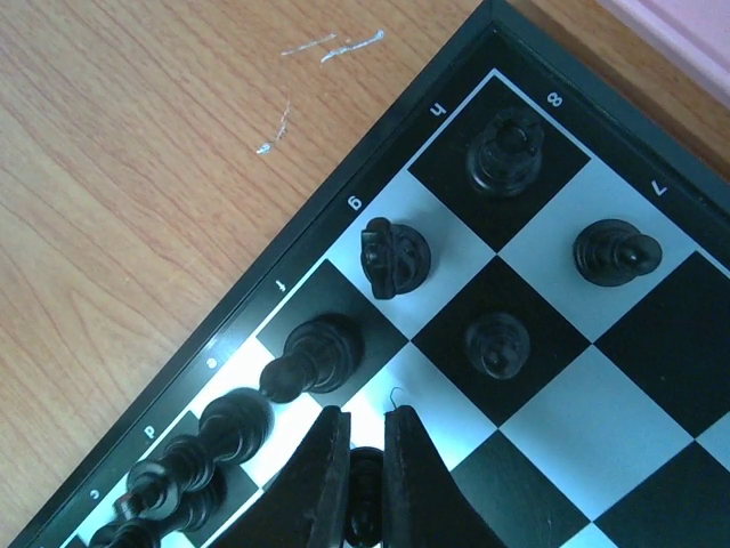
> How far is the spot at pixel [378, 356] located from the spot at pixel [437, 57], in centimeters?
About 7.9 cm
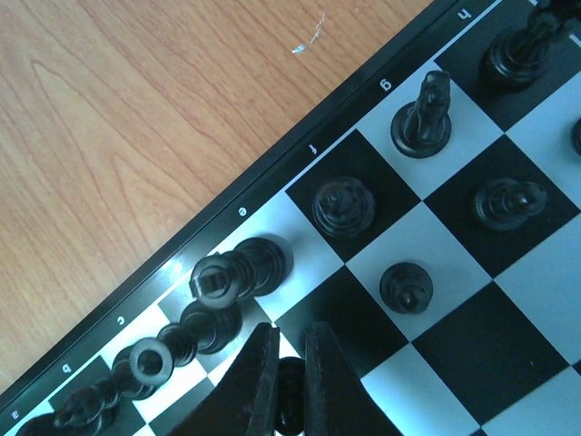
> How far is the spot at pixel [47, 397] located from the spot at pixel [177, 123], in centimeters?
About 12.1 cm
